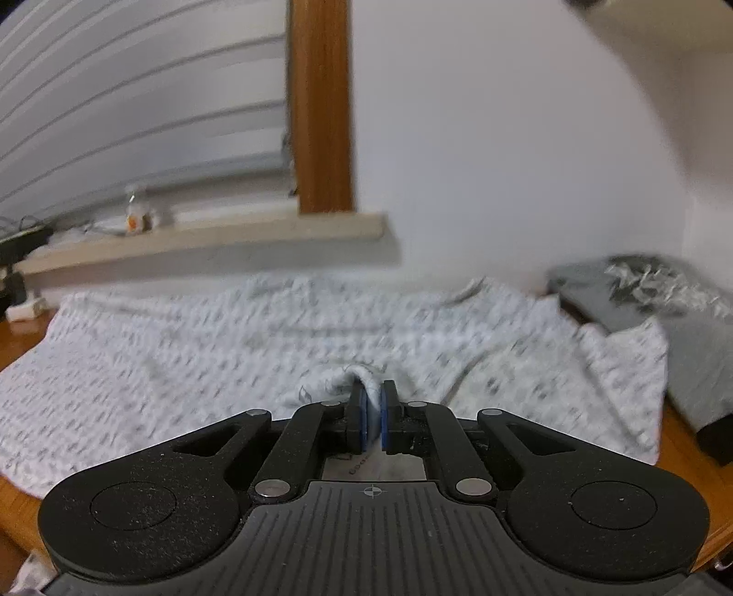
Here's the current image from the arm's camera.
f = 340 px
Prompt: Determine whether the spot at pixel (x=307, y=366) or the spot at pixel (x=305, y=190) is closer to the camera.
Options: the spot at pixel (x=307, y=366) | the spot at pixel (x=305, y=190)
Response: the spot at pixel (x=307, y=366)

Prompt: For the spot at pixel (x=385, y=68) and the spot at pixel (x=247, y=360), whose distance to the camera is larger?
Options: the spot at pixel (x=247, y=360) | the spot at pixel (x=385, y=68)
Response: the spot at pixel (x=385, y=68)

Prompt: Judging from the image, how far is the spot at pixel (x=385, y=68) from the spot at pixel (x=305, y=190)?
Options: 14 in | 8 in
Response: 8 in

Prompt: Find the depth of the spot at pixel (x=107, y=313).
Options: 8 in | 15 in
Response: 15 in

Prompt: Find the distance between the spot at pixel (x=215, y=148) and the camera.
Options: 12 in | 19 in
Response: 19 in

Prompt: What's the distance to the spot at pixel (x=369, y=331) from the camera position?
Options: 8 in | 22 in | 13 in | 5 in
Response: 13 in

